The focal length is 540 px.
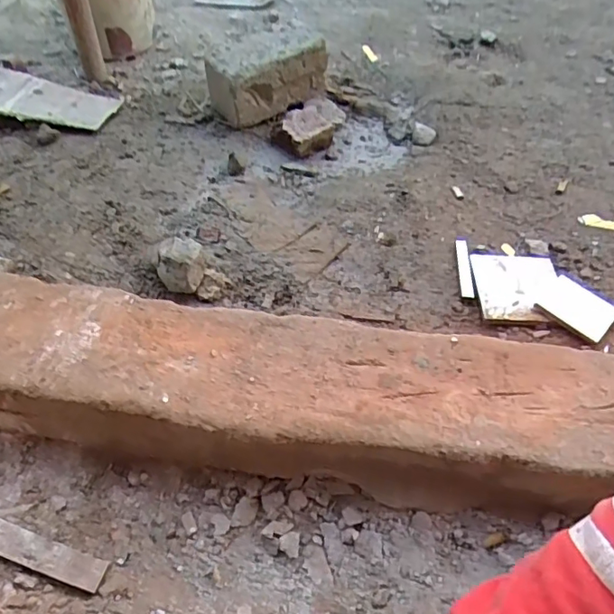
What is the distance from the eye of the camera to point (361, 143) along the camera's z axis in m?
0.976

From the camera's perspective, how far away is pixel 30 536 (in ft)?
1.680

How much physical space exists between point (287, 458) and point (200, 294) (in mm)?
293

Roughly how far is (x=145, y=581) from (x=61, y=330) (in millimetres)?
250

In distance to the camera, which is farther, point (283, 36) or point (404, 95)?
point (404, 95)

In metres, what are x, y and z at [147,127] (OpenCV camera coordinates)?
(-0.288, -0.324, 0.984)

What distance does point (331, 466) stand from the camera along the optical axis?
19.77 inches

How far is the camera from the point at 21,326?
21.51 inches

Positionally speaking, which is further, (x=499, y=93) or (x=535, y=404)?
(x=499, y=93)

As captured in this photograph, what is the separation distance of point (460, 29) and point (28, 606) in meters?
1.349

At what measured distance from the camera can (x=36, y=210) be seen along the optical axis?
2.670 ft

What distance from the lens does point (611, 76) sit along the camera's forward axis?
45.04 inches

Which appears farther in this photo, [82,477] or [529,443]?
[82,477]

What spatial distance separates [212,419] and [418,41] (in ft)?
3.459

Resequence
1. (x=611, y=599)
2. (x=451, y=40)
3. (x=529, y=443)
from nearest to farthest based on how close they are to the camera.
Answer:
(x=611, y=599) → (x=529, y=443) → (x=451, y=40)

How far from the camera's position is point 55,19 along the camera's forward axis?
1.276 metres

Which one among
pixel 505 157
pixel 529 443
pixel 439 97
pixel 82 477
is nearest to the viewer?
pixel 529 443

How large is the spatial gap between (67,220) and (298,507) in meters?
0.546

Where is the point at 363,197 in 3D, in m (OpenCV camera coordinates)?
(0.087, -0.169, 0.839)

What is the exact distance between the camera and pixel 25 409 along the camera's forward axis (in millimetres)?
521

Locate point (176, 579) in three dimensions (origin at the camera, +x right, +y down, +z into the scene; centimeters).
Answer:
(-11.9, 24.9, 49.9)

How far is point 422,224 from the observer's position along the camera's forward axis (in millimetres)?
802

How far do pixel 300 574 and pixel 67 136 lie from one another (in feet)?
2.648
